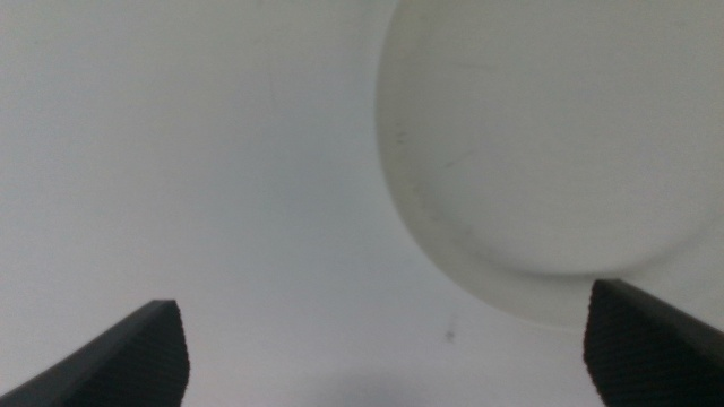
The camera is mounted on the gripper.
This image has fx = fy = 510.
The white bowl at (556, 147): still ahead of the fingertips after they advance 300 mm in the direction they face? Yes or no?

no

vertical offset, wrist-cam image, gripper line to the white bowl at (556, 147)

Looks like 12 mm up.

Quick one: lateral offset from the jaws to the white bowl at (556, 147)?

Something like 79 mm right.

